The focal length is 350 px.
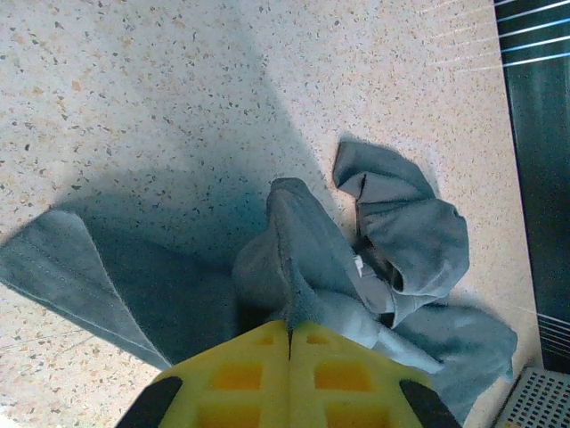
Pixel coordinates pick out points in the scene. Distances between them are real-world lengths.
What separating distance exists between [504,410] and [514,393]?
39 millimetres

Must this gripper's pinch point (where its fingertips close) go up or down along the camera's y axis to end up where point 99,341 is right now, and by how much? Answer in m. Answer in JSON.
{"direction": "down", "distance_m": 0.042}

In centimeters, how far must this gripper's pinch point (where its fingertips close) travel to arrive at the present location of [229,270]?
15.7

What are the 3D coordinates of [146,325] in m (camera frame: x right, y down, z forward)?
(-0.075, 0.061, 0.188)

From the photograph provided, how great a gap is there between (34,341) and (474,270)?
497mm

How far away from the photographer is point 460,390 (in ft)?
1.541

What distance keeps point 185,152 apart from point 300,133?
93 millimetres

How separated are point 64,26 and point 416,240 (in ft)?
0.932

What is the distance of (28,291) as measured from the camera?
179 mm

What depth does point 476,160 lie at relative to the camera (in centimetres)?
43.3

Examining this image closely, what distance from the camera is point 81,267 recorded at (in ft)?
0.620

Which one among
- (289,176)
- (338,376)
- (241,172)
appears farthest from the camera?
(289,176)

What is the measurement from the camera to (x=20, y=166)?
17.1 cm

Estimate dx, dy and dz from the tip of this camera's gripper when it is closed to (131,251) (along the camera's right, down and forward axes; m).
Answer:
(-0.092, -0.012, 0.111)

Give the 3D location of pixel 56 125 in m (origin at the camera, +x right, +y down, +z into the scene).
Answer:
(-0.118, -0.045, 0.177)

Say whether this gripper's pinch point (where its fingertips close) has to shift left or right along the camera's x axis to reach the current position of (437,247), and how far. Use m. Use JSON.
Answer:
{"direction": "right", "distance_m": 0.131}

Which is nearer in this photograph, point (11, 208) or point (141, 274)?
point (11, 208)

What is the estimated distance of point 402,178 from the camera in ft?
1.082

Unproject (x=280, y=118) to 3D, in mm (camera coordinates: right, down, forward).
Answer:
(-3, -70, 255)

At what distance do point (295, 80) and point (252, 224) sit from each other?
0.111 m

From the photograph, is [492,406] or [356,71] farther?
[492,406]

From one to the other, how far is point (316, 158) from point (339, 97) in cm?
5.4

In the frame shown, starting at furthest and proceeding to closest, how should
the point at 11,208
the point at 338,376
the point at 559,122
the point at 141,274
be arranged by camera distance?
1. the point at 559,122
2. the point at 141,274
3. the point at 11,208
4. the point at 338,376

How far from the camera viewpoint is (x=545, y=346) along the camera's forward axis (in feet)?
2.333

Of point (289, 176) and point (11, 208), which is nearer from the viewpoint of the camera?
point (11, 208)

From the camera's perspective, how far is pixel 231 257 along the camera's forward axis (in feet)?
0.817

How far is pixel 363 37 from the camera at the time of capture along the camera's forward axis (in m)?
0.289
